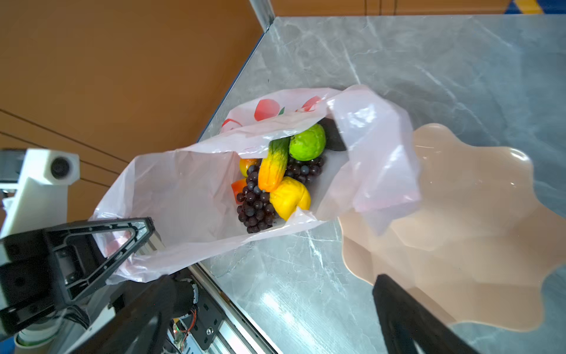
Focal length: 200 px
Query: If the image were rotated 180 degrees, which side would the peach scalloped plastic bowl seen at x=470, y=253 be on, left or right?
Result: left
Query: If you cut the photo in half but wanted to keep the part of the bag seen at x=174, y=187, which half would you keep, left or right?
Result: left
